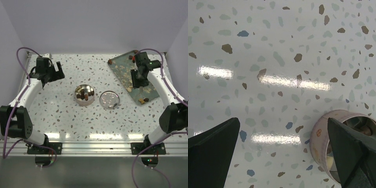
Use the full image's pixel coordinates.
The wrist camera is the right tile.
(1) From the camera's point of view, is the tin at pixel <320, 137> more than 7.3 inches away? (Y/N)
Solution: Y
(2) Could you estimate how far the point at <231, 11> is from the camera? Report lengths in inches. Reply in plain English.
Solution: Looks like 10.7 inches.
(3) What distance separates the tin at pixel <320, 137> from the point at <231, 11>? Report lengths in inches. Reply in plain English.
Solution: I'd say 10.8 inches.
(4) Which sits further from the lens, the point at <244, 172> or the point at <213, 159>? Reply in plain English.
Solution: The point at <244, 172> lies farther out.
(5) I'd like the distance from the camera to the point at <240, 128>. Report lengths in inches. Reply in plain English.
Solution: Approximately 11.1 inches.
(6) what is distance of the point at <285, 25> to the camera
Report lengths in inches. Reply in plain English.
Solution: That's 11.5 inches.
